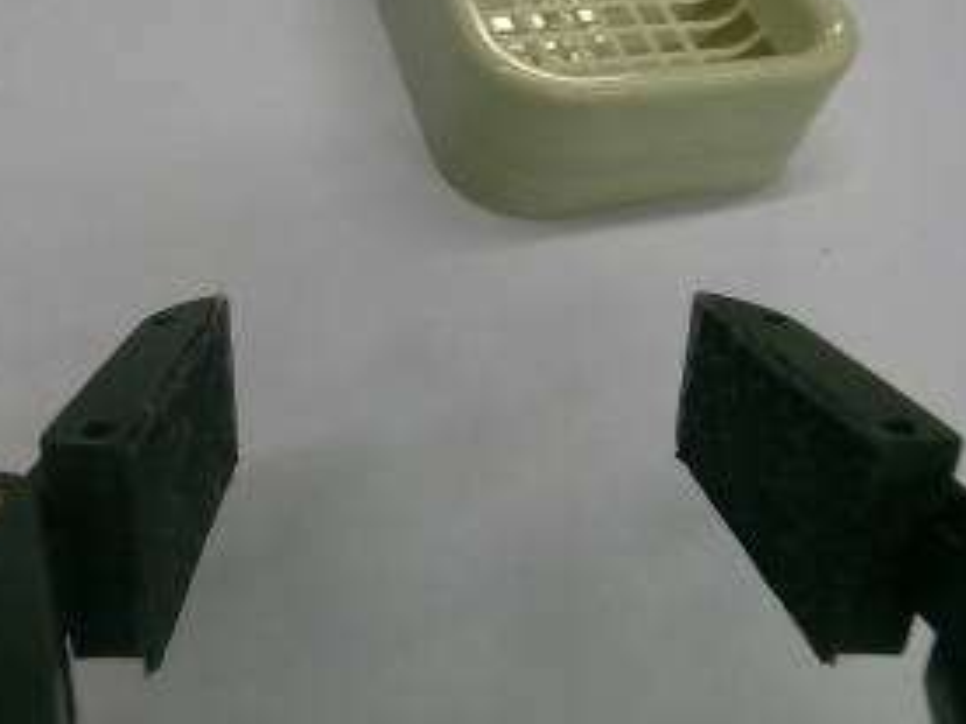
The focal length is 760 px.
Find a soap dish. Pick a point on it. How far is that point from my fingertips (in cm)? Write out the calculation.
Where the fingertips would meet: at (446, 355), depth ≈ 11.4 cm
Soap dish: at (621, 33), depth ≈ 17.2 cm
Ahead = object depth − fingertip depth = 17.2 − 11.4 = 5.8 cm
Right of the fingertips ≈ 4.5 cm
Down from the fingertips ≈ -6.9 cm
Distance = √(ahead² + right² + down²) = √(5.8² + 4.5² + (-6.9)²) = 10.1 cm
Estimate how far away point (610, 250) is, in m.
0.160
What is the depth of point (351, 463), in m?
0.129
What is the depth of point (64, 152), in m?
0.163
